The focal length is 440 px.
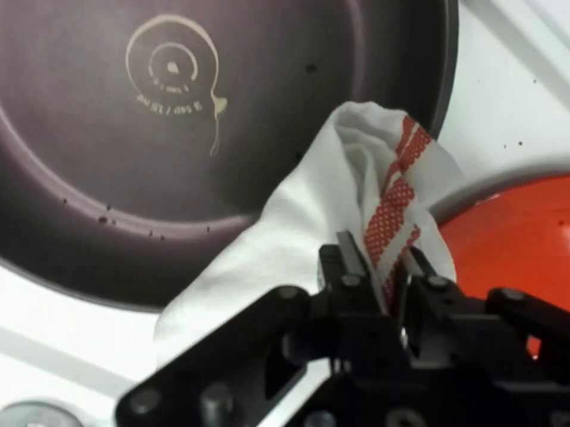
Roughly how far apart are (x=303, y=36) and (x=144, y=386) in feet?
0.75

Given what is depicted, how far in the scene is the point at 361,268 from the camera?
13.7cm

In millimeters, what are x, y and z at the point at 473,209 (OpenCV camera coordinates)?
(132, -3, 306)

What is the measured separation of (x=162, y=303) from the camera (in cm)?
29.9

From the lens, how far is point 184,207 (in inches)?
12.54

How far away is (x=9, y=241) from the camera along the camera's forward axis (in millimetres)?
277

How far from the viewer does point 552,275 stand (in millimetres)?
362

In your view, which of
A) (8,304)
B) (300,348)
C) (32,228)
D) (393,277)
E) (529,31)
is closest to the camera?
(300,348)

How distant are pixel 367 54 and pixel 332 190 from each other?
14.2cm

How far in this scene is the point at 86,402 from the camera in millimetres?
425

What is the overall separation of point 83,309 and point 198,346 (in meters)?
0.31

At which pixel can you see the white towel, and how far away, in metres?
(274, 243), 0.170 metres

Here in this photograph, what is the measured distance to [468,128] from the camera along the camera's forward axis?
299 millimetres

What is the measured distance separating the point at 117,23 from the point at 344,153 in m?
0.17

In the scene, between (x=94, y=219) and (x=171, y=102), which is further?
(x=94, y=219)

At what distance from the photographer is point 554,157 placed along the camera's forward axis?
0.31m

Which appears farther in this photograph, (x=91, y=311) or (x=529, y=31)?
(x=91, y=311)

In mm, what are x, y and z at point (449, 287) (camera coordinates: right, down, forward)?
(48, 22, 126)
